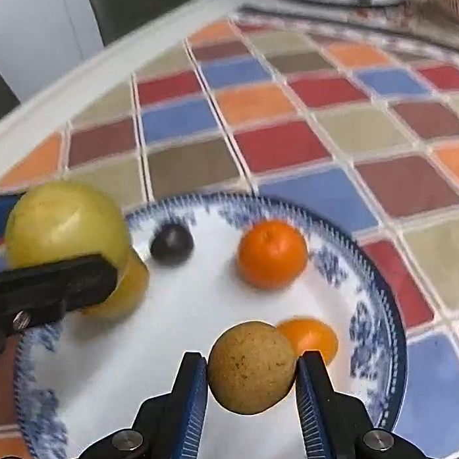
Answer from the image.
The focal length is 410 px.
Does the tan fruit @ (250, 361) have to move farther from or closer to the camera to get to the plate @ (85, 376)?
Farther
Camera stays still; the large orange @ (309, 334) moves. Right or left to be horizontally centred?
Left
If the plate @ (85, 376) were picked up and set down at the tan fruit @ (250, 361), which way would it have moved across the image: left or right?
Right
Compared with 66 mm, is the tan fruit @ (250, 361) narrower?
Yep
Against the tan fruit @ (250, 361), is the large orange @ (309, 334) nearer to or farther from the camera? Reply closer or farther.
Farther
